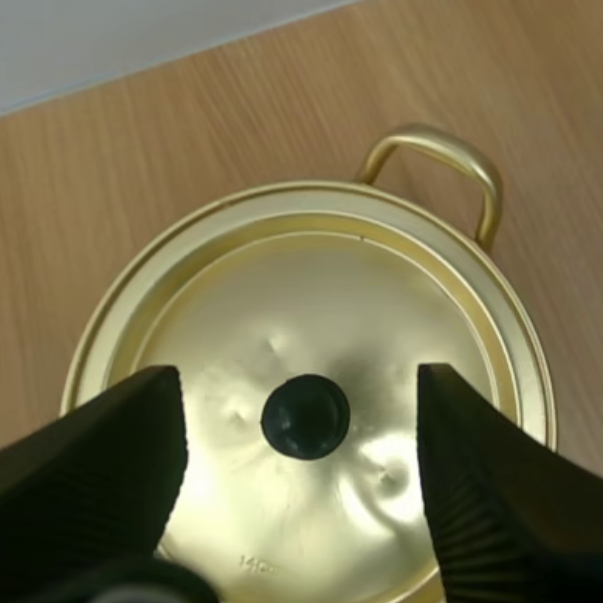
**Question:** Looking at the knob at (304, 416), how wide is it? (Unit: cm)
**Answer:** 2.7 cm wide.

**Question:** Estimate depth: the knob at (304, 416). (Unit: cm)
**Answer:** The depth is 18.4 cm.

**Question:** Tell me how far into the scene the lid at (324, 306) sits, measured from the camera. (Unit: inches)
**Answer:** Roughly 8.4 in from the viewpoint.

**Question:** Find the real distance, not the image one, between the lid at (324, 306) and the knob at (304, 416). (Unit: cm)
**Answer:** That's roughly 4.2 cm.

